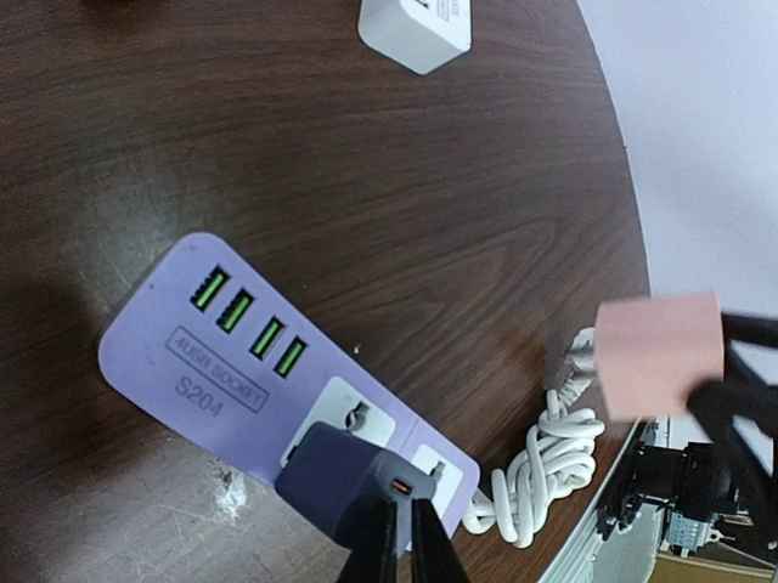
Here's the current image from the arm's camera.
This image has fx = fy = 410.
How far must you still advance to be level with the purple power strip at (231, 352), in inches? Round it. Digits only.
1
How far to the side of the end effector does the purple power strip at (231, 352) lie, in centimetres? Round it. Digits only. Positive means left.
+5
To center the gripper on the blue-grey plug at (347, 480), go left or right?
left
